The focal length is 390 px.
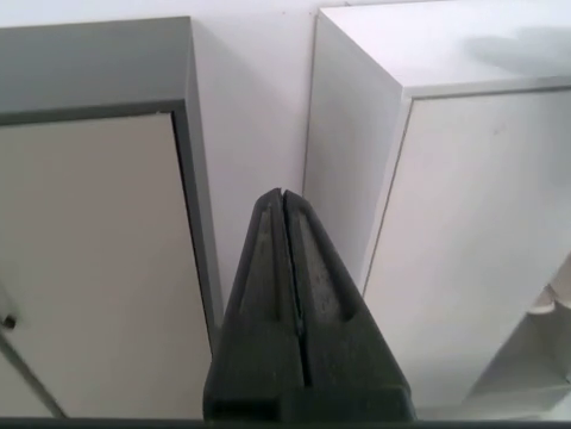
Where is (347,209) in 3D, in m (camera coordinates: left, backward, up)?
(-0.071, -0.458, 0.006)

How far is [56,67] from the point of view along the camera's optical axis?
1.166 feet

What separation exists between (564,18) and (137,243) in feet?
1.72

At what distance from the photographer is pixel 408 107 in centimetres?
31.8

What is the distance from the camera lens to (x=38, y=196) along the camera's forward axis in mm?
311

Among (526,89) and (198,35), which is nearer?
(526,89)

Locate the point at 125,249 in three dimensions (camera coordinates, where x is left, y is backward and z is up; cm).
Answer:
(15.5, -36.4, -3.4)

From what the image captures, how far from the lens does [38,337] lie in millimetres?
426

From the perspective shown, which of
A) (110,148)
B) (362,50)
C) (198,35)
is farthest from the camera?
(198,35)

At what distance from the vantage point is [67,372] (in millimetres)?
478

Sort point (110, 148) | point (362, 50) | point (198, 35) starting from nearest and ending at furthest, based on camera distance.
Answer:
point (110, 148) < point (362, 50) < point (198, 35)

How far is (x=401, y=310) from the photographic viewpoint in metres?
0.50

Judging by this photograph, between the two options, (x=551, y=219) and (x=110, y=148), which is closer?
(x=110, y=148)

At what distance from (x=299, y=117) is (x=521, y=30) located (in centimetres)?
28.4

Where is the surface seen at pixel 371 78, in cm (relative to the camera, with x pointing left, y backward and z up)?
(-7.7, -36.2, 12.3)

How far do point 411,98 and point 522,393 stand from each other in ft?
2.35

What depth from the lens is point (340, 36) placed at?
42.9 cm

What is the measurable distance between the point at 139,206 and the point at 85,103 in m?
0.10

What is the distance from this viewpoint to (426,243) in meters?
0.42

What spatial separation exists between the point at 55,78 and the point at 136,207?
0.14 meters

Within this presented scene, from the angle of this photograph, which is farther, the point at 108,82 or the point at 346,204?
the point at 346,204

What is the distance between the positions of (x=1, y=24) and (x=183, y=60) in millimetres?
276

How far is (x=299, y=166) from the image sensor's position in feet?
2.15
